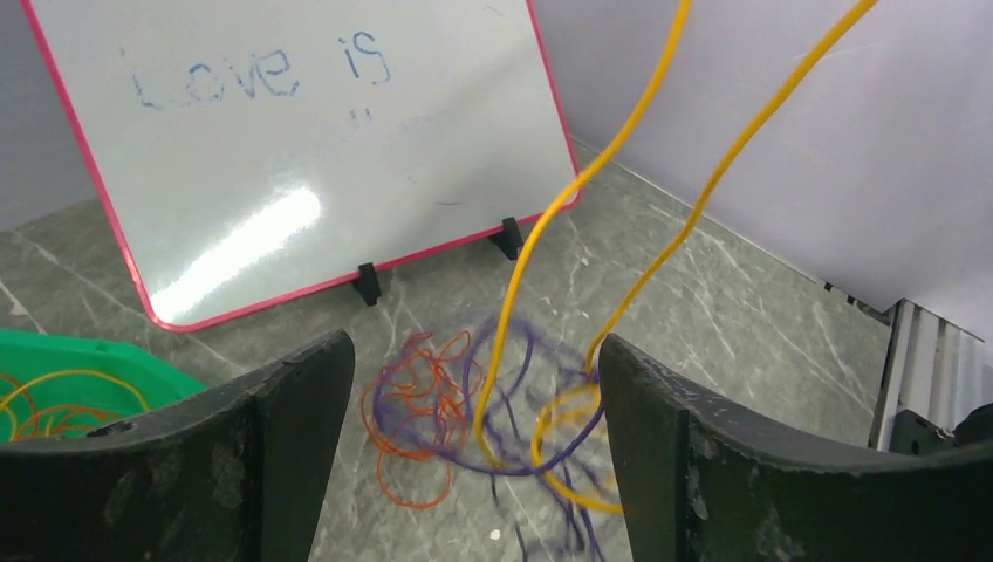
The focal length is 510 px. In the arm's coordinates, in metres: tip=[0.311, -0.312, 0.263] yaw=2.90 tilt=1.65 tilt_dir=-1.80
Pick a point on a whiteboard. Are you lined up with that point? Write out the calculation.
Whiteboard: at (319, 137)
Spot straight below the gripper: below the picture
Offset right in the picture ≈ -0.128 m
Offset up in the picture ≈ 0.300 m
Picture right, in the arm's axes = (cos(yaw), sin(yaw)) = (cos(2.90), sin(2.90)) = (-0.971, 0.239)
Picture up, in the arm's axes = (-sin(yaw), cos(yaw)) = (-0.239, -0.971)
Move = offset right · picture right + offset up · picture up = -0.128 · (-0.971, 0.239) + 0.300 · (-0.239, -0.971) = (0.053, -0.322) m
Target = tip + move = (0.311, -0.312) + (0.053, -0.322) = (0.364, -0.634) m
Distance to move = √(0.053² + (-0.322)²) = 0.326 m
Lined up (within 0.02 m)? 0.326 ≥ 0.02, so no
